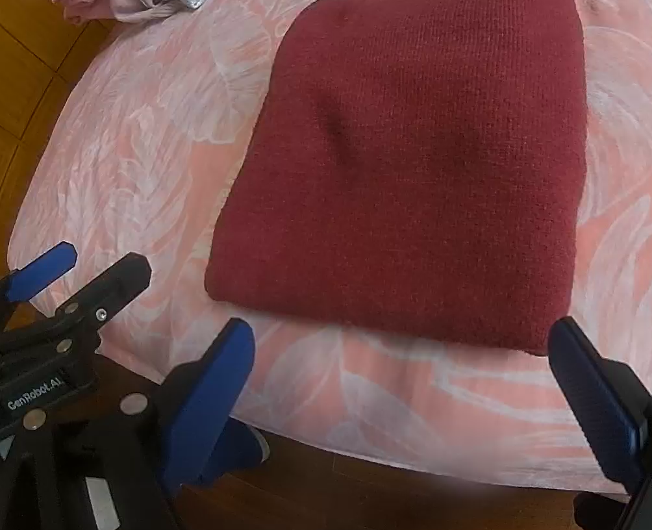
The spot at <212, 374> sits 100 mm from the camera.
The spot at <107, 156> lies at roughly 513 mm from the camera.
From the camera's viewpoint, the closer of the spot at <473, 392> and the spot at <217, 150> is the spot at <473, 392>.
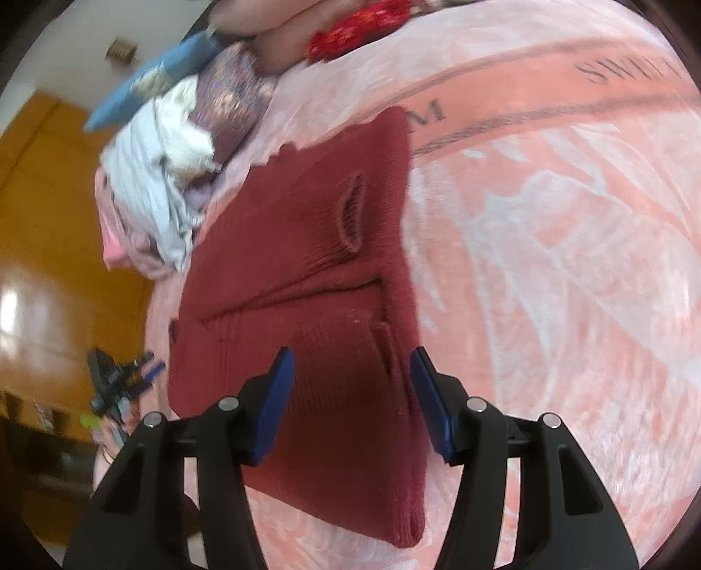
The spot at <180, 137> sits 421 mm from the camera.
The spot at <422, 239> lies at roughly 191 mm from the camera.
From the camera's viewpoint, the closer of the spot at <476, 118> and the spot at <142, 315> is the spot at <476, 118>.
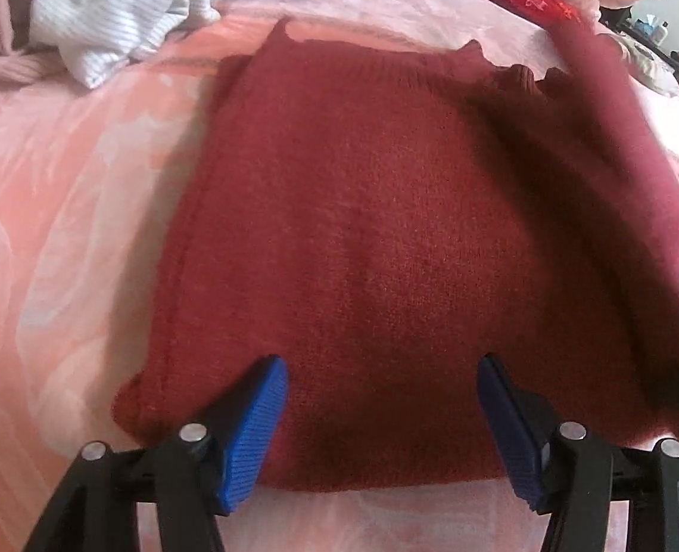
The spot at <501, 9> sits 450 mm from the camera.
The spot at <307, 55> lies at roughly 209 mm from the camera.
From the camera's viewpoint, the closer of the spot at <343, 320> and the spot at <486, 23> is the spot at <343, 320>.
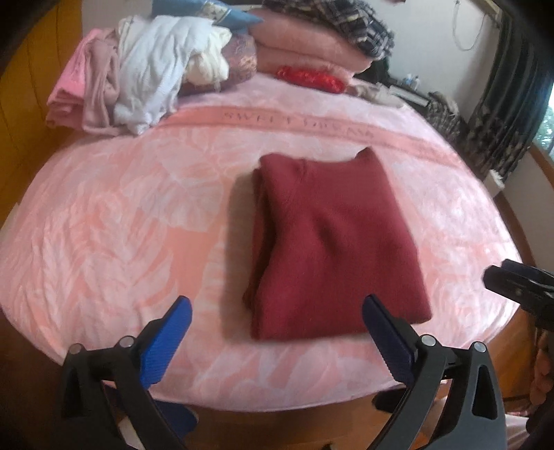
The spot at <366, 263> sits 232 mm from the camera.
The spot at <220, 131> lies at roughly 445 mm from the camera.
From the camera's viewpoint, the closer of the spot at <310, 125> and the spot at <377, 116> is the spot at <310, 125>.
